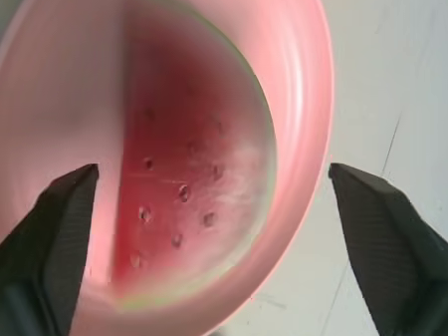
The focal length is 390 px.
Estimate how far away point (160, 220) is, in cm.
16.8
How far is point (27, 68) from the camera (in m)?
0.142
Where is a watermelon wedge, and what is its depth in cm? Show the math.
Location: (199, 167)
Opposite edges: (190, 293), (204, 18)
Size in pixels = √((204 - 190)² + (293 - 18)²) = 275 px
Real size ≈ 12.8 cm
Distance from the camera = focal length · real size / size in pixels = 390 · 12.8 / 275 = 18.2 cm
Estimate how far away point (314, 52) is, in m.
0.226
